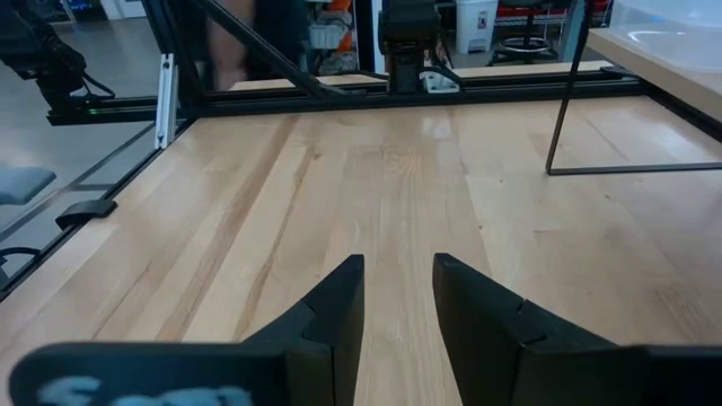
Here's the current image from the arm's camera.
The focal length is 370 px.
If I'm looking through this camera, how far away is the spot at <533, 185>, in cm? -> approx. 39.1 cm
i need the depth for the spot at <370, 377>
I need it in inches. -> approx. 9.3 in
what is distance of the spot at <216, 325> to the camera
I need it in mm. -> approx. 278 mm
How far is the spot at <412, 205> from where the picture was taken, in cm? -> approx. 38.1 cm
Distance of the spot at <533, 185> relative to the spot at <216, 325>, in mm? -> approx. 336 mm
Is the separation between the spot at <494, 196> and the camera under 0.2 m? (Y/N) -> N
